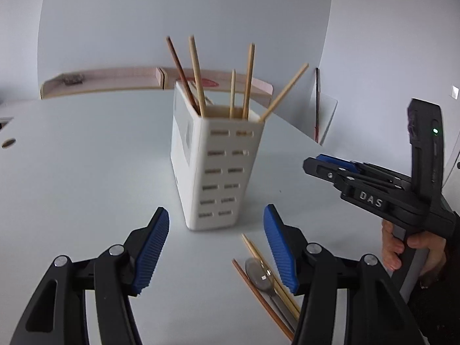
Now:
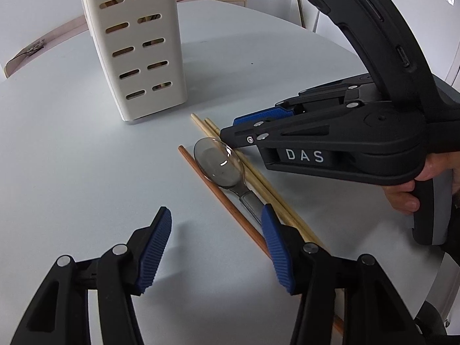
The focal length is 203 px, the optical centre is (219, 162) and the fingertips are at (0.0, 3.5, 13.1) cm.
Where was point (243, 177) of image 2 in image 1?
[272, 286]
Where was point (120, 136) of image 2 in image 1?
[183, 238]
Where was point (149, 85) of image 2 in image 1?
[217, 208]
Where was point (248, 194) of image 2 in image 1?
[276, 296]
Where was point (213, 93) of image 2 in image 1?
[254, 217]
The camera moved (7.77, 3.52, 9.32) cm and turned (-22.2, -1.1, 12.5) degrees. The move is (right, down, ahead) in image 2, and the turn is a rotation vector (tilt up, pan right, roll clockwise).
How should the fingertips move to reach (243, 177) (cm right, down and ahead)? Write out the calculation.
In image 1: (272, 286)
Lens distortion: too large to triangulate
Depth ≈ 16.6 cm
Right of the camera = (x - centre x) · depth / focal length = (243 - 219) · 16.6 / 203 = 2.0 cm
Down from the camera = (y - centre y) · depth / focal length = (177 - 162) · 16.6 / 203 = 1.2 cm
Offset = (right, down, depth) - fingertips = (2.0, 1.2, 16.6) - (0.0, 3.5, 13.1) = (2.0, -2.3, 3.5) cm
Is that point where the fingertips would close? no
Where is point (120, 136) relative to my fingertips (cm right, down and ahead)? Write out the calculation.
In image 1: (183, 238)
Lens distortion: too large to triangulate
Depth ≈ 20.4 cm
Right of the camera ≈ -10.9 cm
Down from the camera ≈ -2.9 cm
Offset = (right, down, depth) - fingertips = (-10.9, -2.9, 20.4) - (0.0, 3.5, 13.1) = (-10.9, -6.4, 7.3) cm
Is that point where the fingertips would close? no
